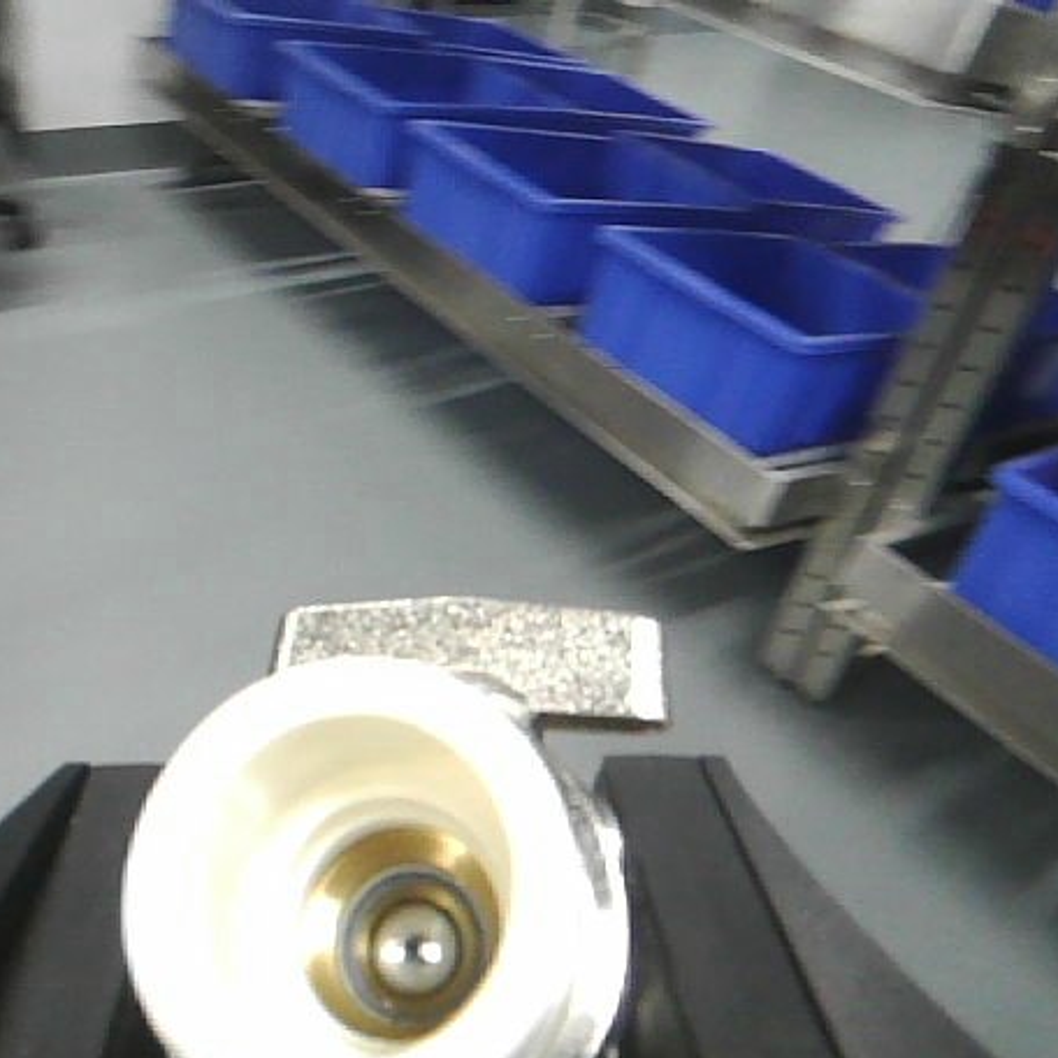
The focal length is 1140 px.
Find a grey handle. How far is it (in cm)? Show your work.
Pixel: (469, 657)
Endpoints: (279, 639), (665, 675)
Apparent size = sqrt((665 - 279)**2 + (675 - 639)**2) = 388 px
Real size ~ 4.3 cm
Depth = focal length * real size / apparent size = 1140 * 4.3 / 388 = 12.6 cm
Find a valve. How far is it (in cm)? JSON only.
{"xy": [374, 896], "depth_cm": 10.7}
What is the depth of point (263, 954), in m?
0.097
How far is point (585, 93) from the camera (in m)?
2.354
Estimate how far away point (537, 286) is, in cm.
170.7
